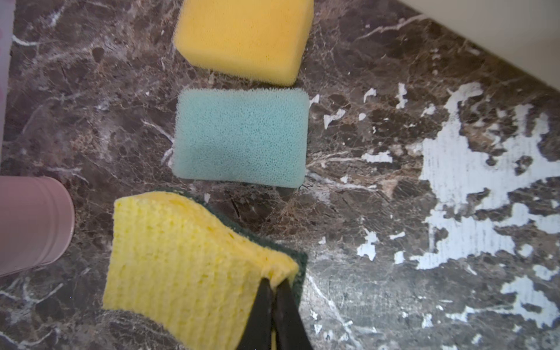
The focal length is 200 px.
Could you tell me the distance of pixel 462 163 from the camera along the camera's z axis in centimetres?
15.2

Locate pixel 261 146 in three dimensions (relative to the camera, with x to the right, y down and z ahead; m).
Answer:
(-0.009, -0.020, 0.153)

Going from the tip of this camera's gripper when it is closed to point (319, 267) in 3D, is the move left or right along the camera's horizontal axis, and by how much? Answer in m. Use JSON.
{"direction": "right", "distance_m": 0.039}

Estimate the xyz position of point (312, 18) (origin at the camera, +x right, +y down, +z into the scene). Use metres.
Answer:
(0.034, -0.127, 0.171)

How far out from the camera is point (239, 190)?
0.595ft

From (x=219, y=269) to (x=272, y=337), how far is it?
0.123 ft

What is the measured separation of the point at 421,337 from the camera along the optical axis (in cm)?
15.0

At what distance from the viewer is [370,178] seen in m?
0.162

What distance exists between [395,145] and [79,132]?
1.047 ft

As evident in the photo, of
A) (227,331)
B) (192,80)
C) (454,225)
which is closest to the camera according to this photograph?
(227,331)

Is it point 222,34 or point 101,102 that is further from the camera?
point 101,102

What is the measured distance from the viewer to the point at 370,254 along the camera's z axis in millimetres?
159

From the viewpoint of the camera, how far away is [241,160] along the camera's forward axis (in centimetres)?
15.5

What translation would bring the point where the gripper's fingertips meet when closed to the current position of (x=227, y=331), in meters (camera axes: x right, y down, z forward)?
(-0.022, 0.020, -0.001)

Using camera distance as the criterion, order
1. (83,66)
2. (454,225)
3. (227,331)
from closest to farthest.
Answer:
1. (227,331)
2. (454,225)
3. (83,66)

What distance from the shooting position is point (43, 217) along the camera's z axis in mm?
188

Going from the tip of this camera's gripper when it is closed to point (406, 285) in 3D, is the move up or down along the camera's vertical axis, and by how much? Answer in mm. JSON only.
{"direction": "down", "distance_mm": 31}

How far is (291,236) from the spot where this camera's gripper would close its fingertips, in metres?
0.078

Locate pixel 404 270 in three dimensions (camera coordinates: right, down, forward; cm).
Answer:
(10.4, 7.1, 15.4)

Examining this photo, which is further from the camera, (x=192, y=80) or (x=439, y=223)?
(x=192, y=80)

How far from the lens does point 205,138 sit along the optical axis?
6.36 inches

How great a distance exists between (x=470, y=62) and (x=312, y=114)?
12.7 centimetres

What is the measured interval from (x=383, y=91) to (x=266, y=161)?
0.113 metres

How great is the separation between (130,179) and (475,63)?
32.2cm

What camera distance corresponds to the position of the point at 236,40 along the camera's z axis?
0.523ft

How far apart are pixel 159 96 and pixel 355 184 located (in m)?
0.206

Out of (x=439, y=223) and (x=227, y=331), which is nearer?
(x=227, y=331)
